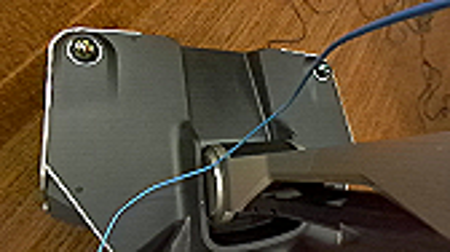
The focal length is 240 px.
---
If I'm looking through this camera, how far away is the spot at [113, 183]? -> 15.0 in.
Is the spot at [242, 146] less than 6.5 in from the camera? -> Nope.
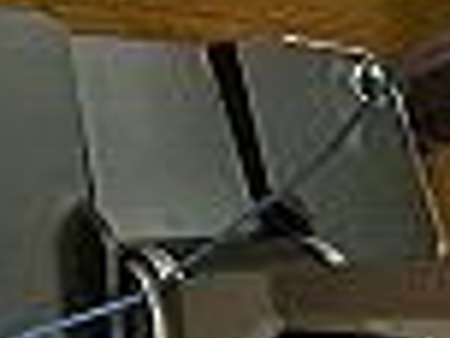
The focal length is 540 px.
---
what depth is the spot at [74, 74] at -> 18.6 in.
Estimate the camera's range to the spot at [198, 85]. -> 24.1 in.
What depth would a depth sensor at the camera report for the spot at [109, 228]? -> 17.8 in.
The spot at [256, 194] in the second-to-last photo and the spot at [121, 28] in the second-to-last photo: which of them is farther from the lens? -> The spot at [121, 28] in the second-to-last photo.
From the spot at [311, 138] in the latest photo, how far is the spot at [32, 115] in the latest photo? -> 12.7 in.
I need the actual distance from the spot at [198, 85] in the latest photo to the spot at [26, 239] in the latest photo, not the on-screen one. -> 11.0 in.
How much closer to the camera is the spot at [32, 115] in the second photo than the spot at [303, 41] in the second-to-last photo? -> 23.1 in.
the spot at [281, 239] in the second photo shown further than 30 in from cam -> Nope.
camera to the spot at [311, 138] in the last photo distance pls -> 25.0 in.
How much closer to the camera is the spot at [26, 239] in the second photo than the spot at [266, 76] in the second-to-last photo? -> 6.1 in.
